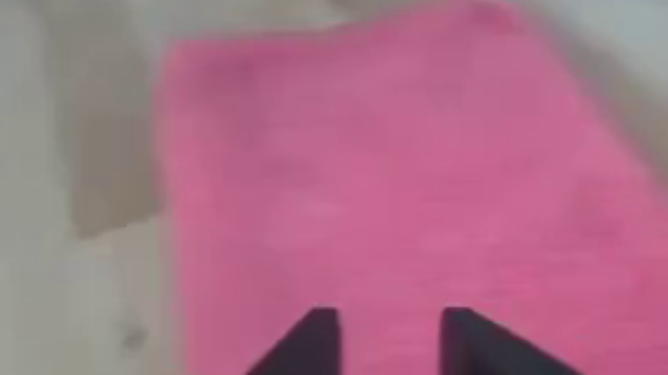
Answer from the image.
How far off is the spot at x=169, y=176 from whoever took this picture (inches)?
11.1 inches
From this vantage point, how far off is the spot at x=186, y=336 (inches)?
8.9 inches
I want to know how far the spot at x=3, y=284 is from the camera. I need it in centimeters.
25.2 centimeters
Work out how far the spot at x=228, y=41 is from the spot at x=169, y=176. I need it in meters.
0.092 meters
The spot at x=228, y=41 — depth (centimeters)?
34.8 centimeters
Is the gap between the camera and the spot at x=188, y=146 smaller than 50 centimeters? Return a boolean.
true
